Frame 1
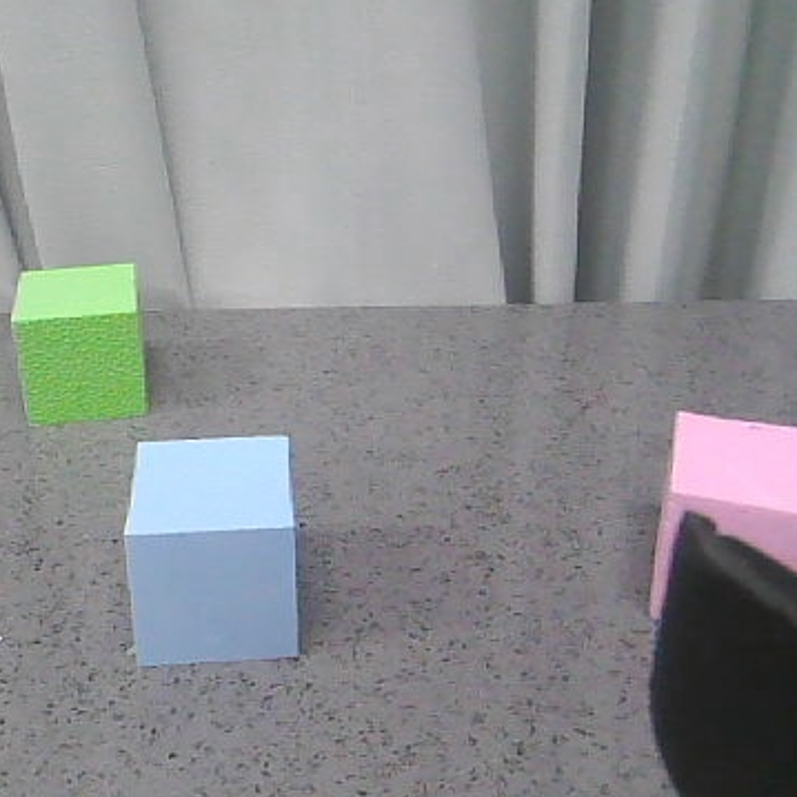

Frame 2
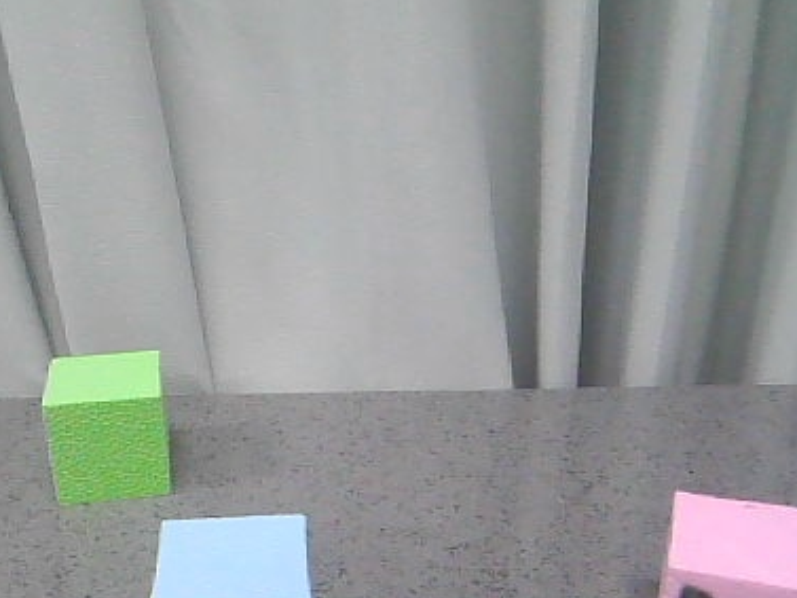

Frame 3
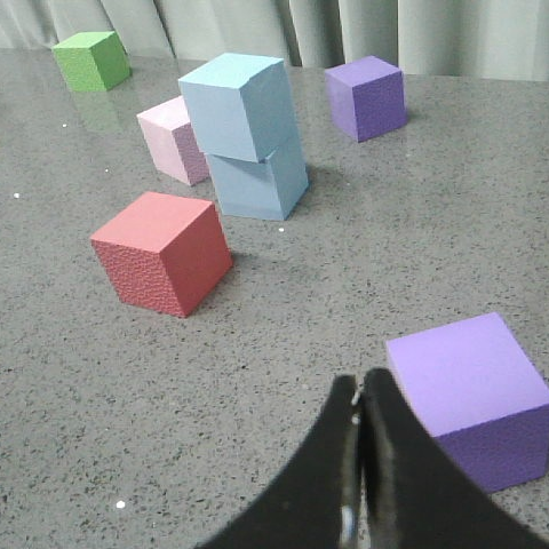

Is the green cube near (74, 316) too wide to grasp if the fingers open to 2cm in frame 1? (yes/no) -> Yes
